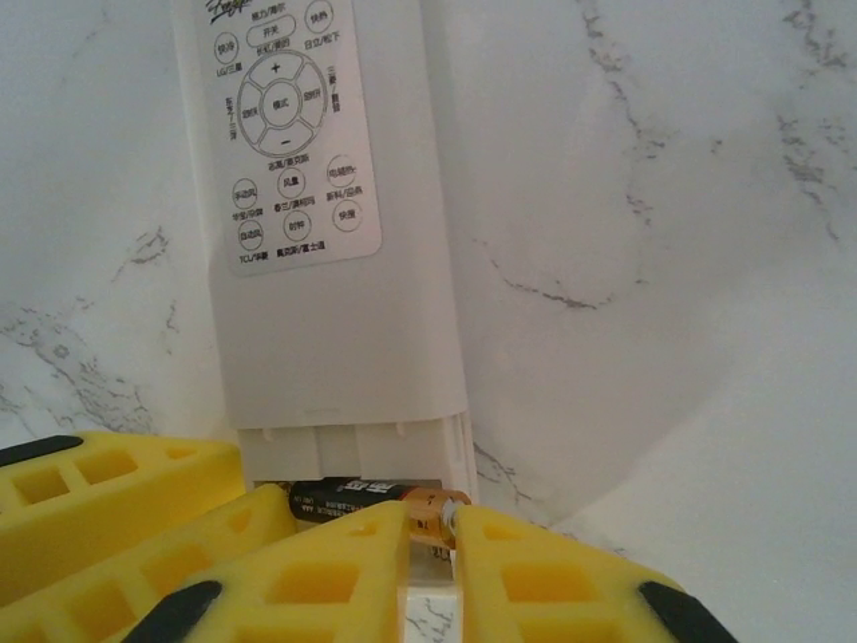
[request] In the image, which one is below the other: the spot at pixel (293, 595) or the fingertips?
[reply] the spot at pixel (293, 595)
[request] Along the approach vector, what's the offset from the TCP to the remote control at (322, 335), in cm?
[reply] 2.5 centimetres
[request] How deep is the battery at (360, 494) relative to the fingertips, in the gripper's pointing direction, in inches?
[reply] 0.5 inches
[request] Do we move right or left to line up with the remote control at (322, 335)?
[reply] left
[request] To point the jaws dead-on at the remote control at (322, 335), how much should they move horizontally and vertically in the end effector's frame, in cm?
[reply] 2.2 centimetres left, then 2.6 centimetres up
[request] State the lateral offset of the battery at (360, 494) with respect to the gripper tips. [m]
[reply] 0.014 metres left
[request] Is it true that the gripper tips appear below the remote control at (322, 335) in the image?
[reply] yes
